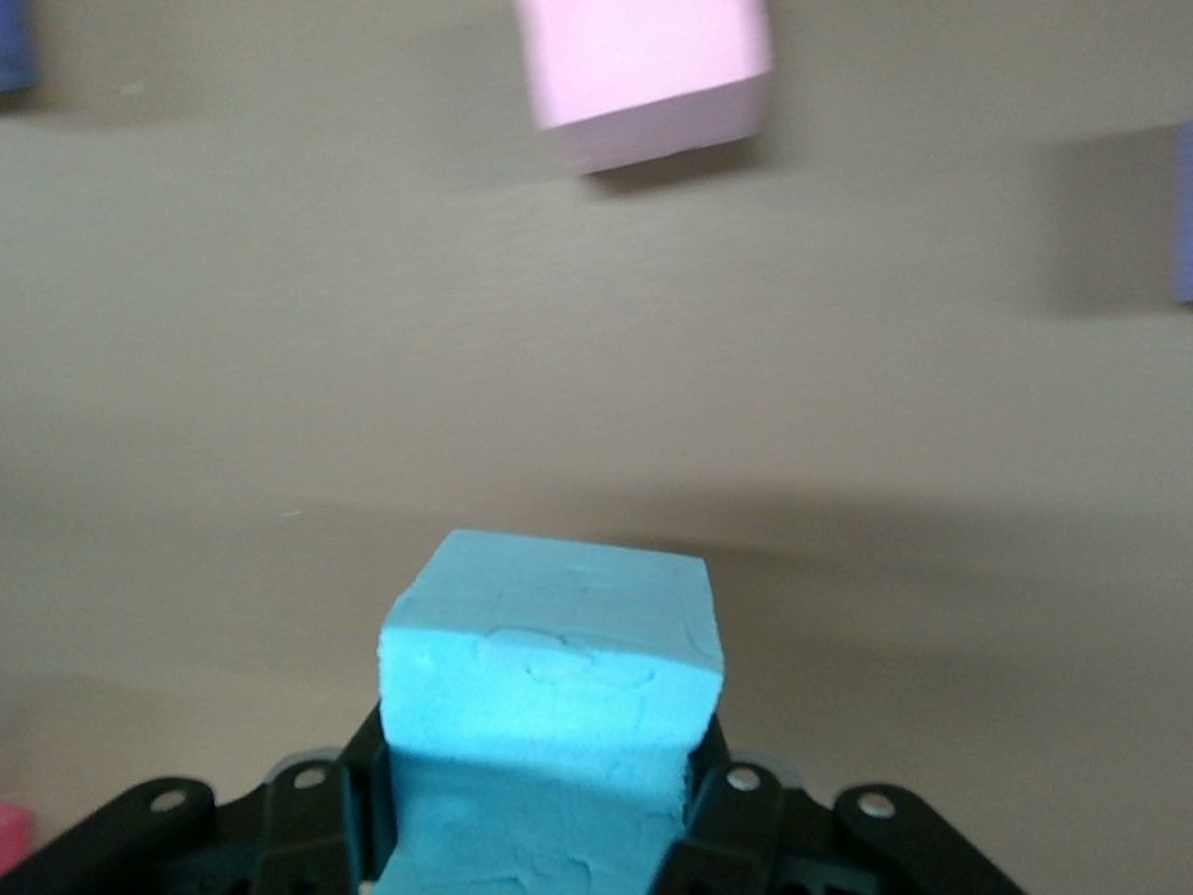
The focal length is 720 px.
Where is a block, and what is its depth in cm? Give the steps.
Location: (552, 670)
Edge pixels: (383, 712), (709, 719)
Size in pixels = sqrt((709 - 383)^2 + (719 - 712)^2) = 326 px
Real size: about 5.8 cm
Depth = focal length * real size / size in pixels = 720 * 5.8 / 326 = 12.8 cm
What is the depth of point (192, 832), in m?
0.10
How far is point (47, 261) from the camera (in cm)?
30.4
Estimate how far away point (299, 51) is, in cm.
27.9
